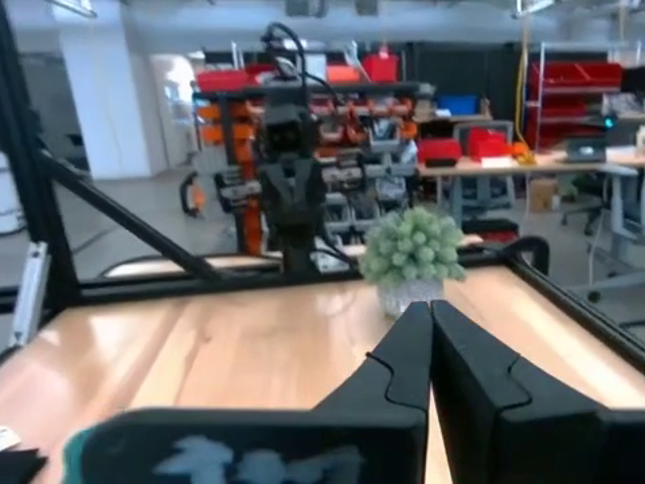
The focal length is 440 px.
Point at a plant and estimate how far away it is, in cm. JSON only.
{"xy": [414, 239], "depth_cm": 54.2}
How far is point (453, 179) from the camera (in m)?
2.609
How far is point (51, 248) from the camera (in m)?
0.624
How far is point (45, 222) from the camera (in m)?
0.611
